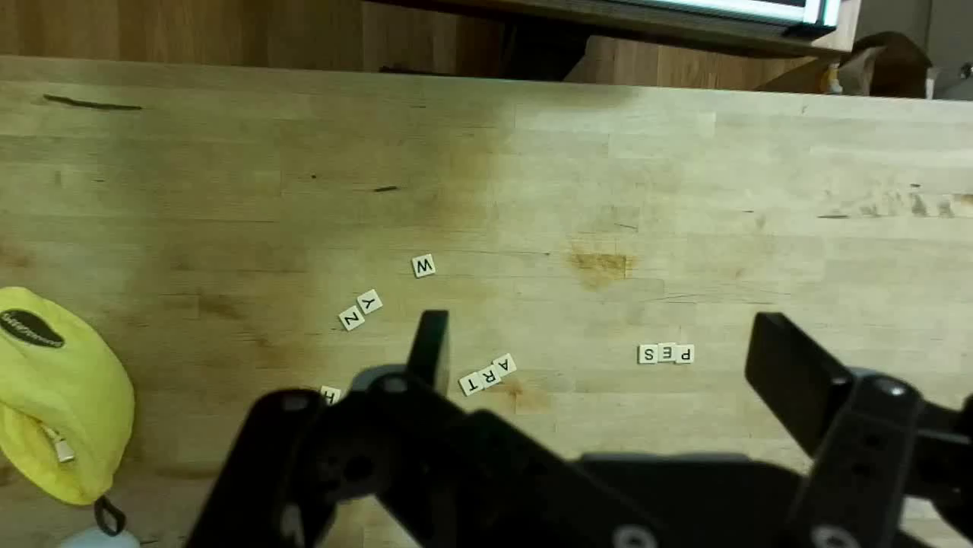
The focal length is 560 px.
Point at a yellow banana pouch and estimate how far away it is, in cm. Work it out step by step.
Pixel: (65, 385)
Opposite edges: (67, 310), (67, 501)
Span in pixels = 501 - 310 = 191 px
Physical span ~ 17.3 cm
Depth = focal length * physical span / span in pixels = 560 * 17.3 / 191 = 50.7 cm
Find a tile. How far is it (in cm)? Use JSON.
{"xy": [369, 303], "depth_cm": 53.8}
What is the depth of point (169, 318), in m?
0.527
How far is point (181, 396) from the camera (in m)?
0.537
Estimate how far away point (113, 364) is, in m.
0.511
